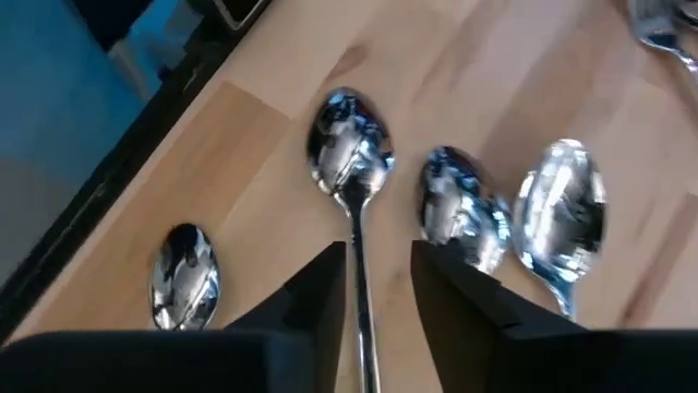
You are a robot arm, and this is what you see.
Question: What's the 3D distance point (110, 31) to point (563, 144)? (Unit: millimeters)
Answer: Looks like 248 millimeters.

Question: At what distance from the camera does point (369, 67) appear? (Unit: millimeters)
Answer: 184 millimeters from the camera.

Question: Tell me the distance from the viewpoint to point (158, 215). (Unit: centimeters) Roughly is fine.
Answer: I'd estimate 17 centimeters.

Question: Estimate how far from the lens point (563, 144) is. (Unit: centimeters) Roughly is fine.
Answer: It's about 17 centimeters away.

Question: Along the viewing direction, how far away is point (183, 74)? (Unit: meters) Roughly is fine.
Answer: I'd estimate 0.19 meters.

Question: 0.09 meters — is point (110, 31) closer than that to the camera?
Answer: no

